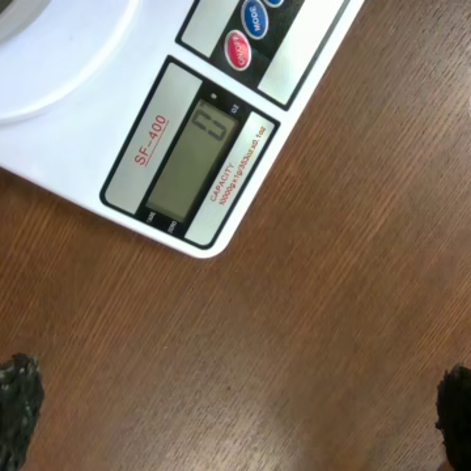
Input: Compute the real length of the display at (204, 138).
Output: Approx. 5.2 centimetres
